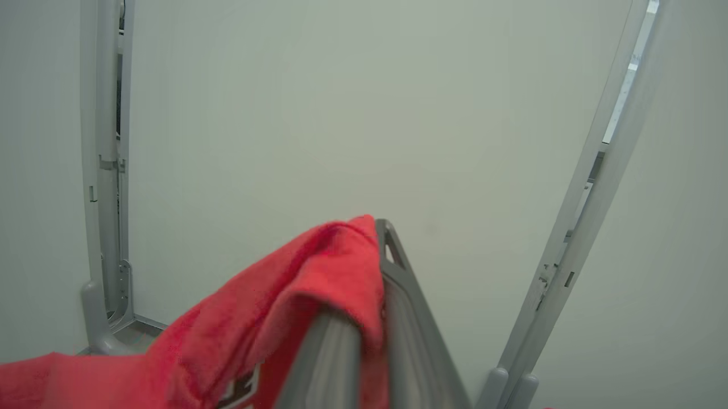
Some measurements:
Q: Is point (546, 104) more than 20 cm from where the picture was taken? Return a boolean.
A: true
Q: Find the depth of point (162, 96). (Unit: cm)
A: It's roughly 59.8 cm from the lens.
Q: What is the depth value of point (317, 156)? (Unit: cm)
A: It's 58.4 cm away.
Q: How far off is point (586, 153) from whoever took this picture? (Unit: cm)
A: I'd estimate 51.3 cm.
Q: How far does point (628, 347) lie from the point of view of this shot? (Unit: cm)
A: Roughly 56.7 cm.
Q: What's the z-distance of point (91, 202) from the camera? (Unit: cm)
A: Somewhere near 55.4 cm.
